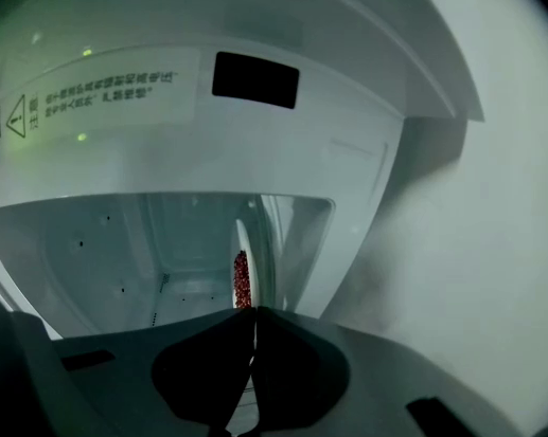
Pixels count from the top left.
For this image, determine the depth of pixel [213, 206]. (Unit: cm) 28.9 cm
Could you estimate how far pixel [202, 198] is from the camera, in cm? 27.6 cm
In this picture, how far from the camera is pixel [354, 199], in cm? 6.5 cm
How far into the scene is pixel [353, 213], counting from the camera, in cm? 6.9 cm
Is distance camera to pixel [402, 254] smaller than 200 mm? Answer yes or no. Yes
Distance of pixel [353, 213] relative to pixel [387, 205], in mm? 34 mm
